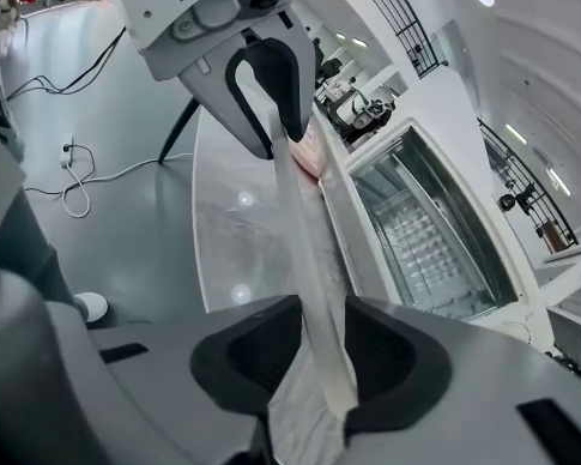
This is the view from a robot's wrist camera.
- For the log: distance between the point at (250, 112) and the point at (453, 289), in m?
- 0.507m.
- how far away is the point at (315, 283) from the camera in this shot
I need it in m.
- 0.114m.
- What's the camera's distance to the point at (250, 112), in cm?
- 11.8cm.
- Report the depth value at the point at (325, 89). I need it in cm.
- 372.1cm.
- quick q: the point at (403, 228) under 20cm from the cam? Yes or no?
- No.
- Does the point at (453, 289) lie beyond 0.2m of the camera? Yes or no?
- Yes.
